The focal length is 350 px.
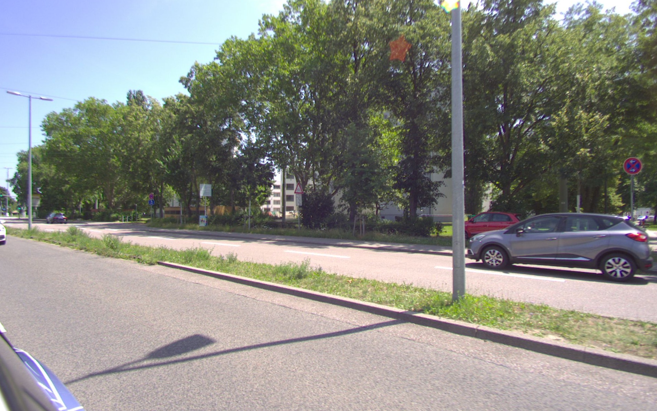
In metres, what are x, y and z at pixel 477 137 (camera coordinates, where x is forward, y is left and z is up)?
(17.96, -7.63, 3.39)

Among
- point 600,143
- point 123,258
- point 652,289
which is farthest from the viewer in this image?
point 600,143

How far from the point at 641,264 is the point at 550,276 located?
5.55 ft

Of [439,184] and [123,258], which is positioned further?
[439,184]

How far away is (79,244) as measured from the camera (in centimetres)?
1279

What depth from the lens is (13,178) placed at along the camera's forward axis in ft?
245

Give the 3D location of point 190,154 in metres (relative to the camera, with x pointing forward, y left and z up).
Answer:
(35.17, 14.02, 4.97)

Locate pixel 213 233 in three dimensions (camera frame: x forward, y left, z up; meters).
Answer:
(22.87, 7.58, -1.83)

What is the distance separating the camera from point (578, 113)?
43.0ft

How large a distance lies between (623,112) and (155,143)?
4140 centimetres

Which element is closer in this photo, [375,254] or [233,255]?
[233,255]

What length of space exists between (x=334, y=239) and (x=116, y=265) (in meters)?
11.2

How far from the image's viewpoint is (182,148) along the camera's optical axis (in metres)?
34.1

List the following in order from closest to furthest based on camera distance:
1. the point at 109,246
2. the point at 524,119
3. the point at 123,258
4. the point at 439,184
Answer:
1. the point at 123,258
2. the point at 109,246
3. the point at 524,119
4. the point at 439,184

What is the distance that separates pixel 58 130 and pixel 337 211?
181 feet

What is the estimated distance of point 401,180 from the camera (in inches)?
858

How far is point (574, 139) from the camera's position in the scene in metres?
13.7

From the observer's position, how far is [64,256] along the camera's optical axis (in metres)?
11.0

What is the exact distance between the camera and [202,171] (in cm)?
3879

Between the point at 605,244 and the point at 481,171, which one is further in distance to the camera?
the point at 481,171

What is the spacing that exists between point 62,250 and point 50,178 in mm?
69698

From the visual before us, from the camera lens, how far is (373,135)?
22777mm

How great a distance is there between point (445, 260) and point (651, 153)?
65.3 ft
